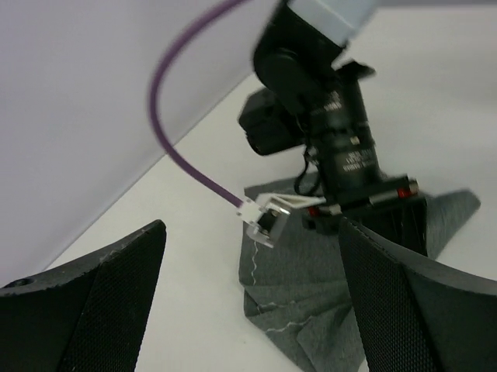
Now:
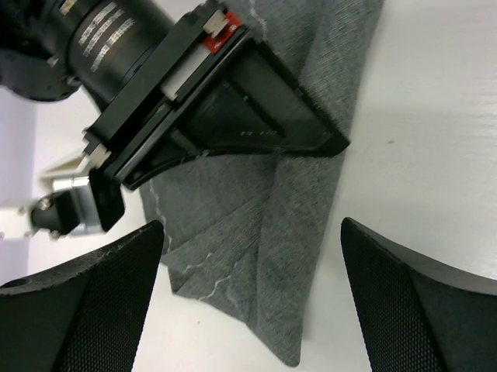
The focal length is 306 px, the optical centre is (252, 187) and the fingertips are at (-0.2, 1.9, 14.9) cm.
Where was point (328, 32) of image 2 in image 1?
[444, 217]
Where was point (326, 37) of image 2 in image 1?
[443, 219]
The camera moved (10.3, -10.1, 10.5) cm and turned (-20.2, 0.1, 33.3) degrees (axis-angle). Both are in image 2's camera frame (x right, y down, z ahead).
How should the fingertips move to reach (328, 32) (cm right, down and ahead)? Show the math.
Same point in image 1: (444, 217)
Lens distortion: small
Without the rotation = (444, 217) rotated by (20.2, -0.1, -33.3) degrees = (412, -10)
Parallax in x = 412 - 328 = 84 px
Pixels from centre = 412 - 252 = 160 px
Depth = (focal length * move right - pixels from centre * move ahead) / parallax = (306 * 10.3 - 160 * 10.5) / 84 = (3151.8 - 1680) / 84 = 1471.8 / 84 = 17.5 cm
Right of the camera = (x - centre x) * depth / focal length = (328 - 252) * 17.5 / 306 = 4.3 cm
Down from the camera = (y - centre y) * depth / focal length = (32 - 187) * 17.5 / 306 = -8.9 cm
Offset = (right, down, depth) - fingertips = (4.3, -8.9, 17.5) - (-0.2, 1.9, 14.9) = (4.5, -10.8, 2.6) cm
Would closing now pinch that exact spot? no
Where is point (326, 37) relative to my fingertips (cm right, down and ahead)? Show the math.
Same point in image 1: (443, 219)
Lens distortion: small
Without the rotation = (443, 219) rotated by (20.2, -0.1, -33.3) degrees = (412, -7)
Parallax in x = 412 - 326 = 86 px
Pixels from centre = 412 - 252 = 160 px
Depth = (focal length * move right - pixels from centre * move ahead) / parallax = (306 * 10.3 - 160 * 10.5) / 86 = (3151.8 - 1680) / 86 = 1471.8 / 86 = 17.1 cm
Right of the camera = (x - centre x) * depth / focal length = (326 - 252) * 17.1 / 306 = 4.1 cm
Down from the camera = (y - centre y) * depth / focal length = (37 - 187) * 17.1 / 306 = -8.4 cm
Offset = (right, down, depth) - fingertips = (4.1, -8.4, 17.1) - (-0.2, 1.9, 14.9) = (4.3, -10.3, 2.2) cm
Would closing now pinch that exact spot? no
